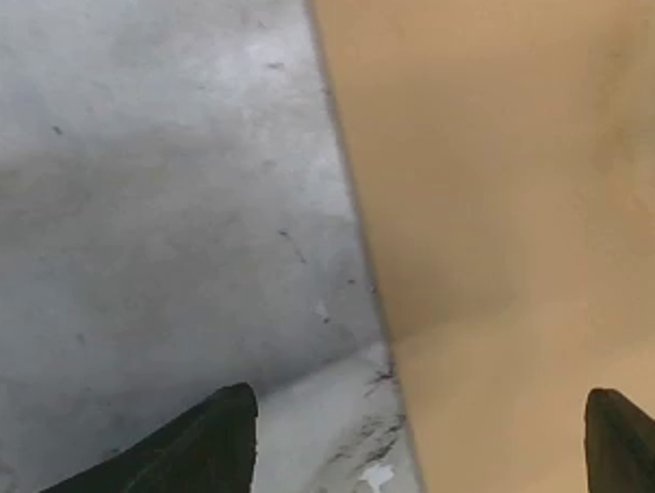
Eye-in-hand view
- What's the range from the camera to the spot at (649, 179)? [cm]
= 18.1
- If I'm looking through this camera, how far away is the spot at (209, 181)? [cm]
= 13.8
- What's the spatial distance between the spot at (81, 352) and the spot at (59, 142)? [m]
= 0.034
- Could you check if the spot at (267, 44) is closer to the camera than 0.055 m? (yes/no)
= no
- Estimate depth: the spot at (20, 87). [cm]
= 12.2
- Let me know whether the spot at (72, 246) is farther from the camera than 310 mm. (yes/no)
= no
